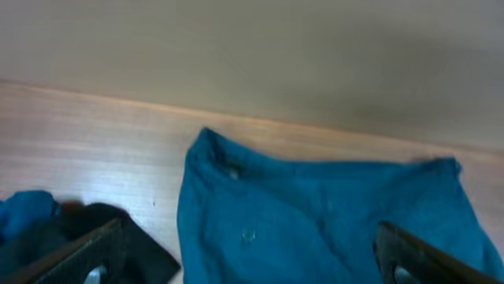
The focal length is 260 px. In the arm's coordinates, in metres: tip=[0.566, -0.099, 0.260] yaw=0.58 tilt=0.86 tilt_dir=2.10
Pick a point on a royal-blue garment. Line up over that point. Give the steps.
Royal-blue garment: at (279, 218)
Where the gripper would land: (240, 244)
Gap right in the image ≈ 0.050 m
Gap up in the image ≈ 0.032 m
Image right, in the arm's axes = (cos(yaw), sin(yaw)) = (cos(0.58), sin(0.58)) = (0.836, 0.548)
Image up, in the arm's axes = (-sin(yaw), cos(yaw)) = (-0.548, 0.836)
Move = gap right · image right + gap up · image up = 0.050 · (0.836, 0.548) + 0.032 · (-0.548, 0.836) = (0.024, 0.054) m
Target = tip + move = (0.566, -0.099) + (0.024, 0.054) = (0.590, -0.045) m
Length of the move = √(0.024² + 0.054²) = 0.059 m
Already lined up (within 0.02 m)? 0.059 ≥ 0.02, so no
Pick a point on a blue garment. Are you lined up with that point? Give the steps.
Blue garment: at (30, 207)
Where the gripper would land: (240, 244)
Gap right in the image ≈ -0.241 m
Gap up in the image ≈ 0.036 m
Image right, in the arm's axes = (cos(yaw), sin(yaw)) = (cos(0.58), sin(0.58)) = (0.836, 0.548)
Image up, in the arm's axes = (-sin(yaw), cos(yaw)) = (-0.548, 0.836)
Move = gap right · image right + gap up · image up = -0.241 · (0.836, 0.548) + 0.036 · (-0.548, 0.836) = (-0.221, -0.102) m
Target = tip + move = (0.566, -0.099) + (-0.221, -0.102) = (0.345, -0.201) m
Length of the move = √((-0.221)² + (-0.102)²) = 0.243 m
Lined up (within 0.02 m)? 0.243 ≥ 0.02, so no
